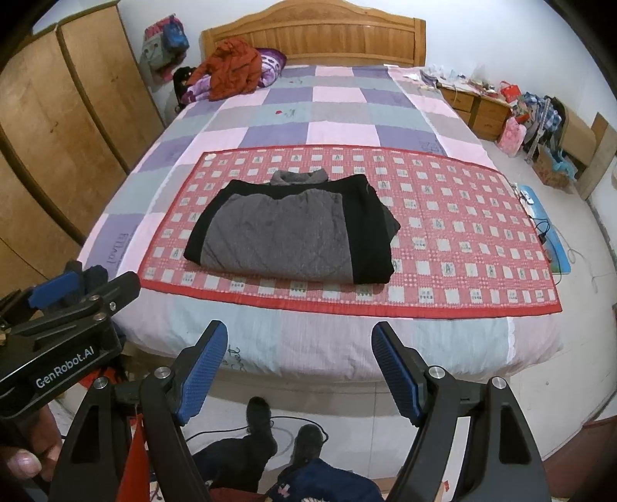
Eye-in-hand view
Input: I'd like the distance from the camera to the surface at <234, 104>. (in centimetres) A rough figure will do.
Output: I'd estimate 128 cm.
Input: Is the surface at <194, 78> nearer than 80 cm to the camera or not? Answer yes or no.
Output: no
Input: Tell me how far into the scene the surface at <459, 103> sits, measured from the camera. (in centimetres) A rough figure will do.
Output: About 141 cm from the camera.
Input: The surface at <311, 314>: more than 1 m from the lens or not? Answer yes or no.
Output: no
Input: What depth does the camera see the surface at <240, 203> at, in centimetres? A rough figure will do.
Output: 63 cm from the camera.
